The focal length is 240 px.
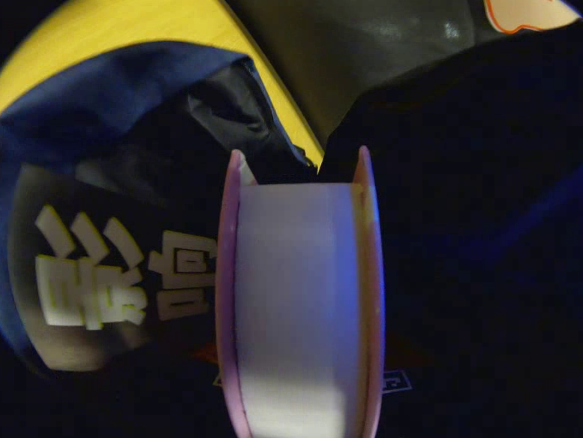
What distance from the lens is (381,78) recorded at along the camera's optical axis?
278 millimetres

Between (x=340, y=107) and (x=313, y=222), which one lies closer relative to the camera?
(x=313, y=222)

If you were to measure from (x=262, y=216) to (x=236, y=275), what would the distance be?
0.024 m

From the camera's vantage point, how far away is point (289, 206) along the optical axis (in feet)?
0.264

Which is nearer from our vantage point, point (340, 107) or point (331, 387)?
point (331, 387)

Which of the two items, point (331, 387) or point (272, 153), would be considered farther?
point (272, 153)

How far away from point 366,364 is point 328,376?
1.4 centimetres

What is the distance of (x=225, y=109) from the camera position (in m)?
0.125

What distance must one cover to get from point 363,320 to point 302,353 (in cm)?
2.4

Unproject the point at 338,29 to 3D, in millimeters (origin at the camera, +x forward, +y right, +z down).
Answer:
(212, 51, -274)

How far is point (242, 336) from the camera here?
2.77 inches

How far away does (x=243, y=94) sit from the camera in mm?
125

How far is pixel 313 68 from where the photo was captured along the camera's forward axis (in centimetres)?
29.1

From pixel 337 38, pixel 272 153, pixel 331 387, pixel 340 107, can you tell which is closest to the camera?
pixel 331 387

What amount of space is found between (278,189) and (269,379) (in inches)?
3.03

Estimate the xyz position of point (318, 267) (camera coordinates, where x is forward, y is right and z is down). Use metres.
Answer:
(0.075, 0.008, 0.018)

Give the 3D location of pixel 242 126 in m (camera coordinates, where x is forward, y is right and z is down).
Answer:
(0.142, -0.032, -0.066)

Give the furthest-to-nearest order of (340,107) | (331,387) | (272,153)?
(340,107)
(272,153)
(331,387)

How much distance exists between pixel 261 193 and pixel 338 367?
0.074 meters

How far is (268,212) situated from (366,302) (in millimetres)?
47

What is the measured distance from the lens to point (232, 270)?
7.5 centimetres

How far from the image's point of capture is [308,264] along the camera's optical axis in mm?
75

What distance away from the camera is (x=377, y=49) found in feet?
0.751
